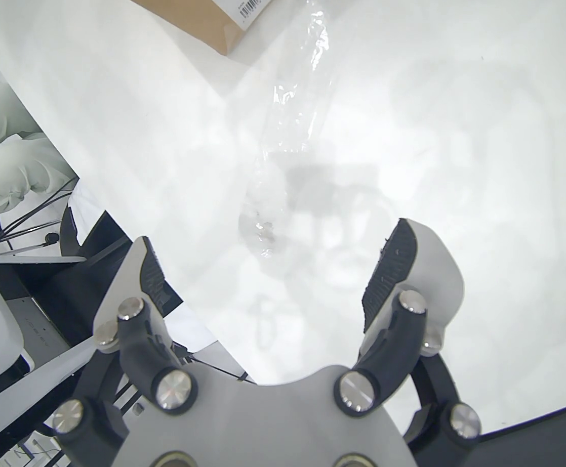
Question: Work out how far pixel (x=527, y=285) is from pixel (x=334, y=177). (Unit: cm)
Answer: approx. 17.0 cm

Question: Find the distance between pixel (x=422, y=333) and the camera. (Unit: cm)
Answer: approx. 6.7 cm

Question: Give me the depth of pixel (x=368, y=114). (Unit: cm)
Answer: approx. 17.0 cm

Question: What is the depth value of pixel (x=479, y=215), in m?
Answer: approx. 0.170 m

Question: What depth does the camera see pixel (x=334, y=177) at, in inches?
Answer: approx. 7.6 in

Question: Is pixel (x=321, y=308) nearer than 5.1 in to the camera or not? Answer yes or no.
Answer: no

